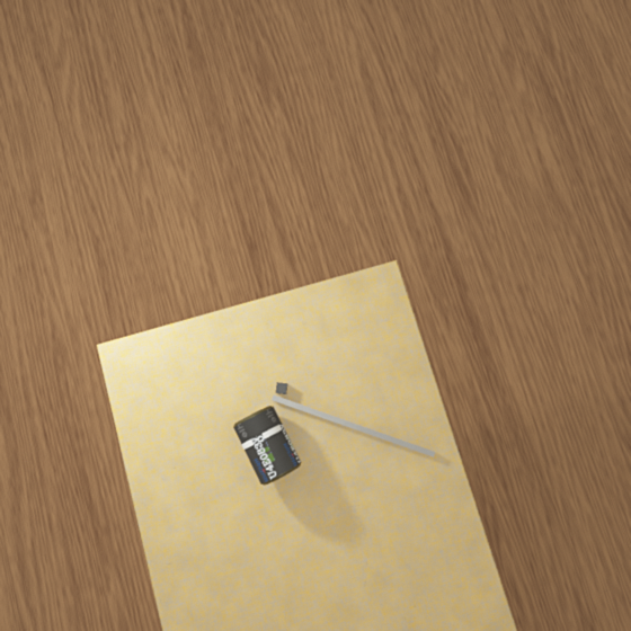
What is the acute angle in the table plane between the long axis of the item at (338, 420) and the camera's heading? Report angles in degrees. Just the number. 75
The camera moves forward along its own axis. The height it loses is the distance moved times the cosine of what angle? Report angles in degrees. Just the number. 10
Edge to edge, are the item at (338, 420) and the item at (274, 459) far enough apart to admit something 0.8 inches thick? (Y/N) N.
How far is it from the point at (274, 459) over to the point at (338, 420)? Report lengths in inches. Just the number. 5.3
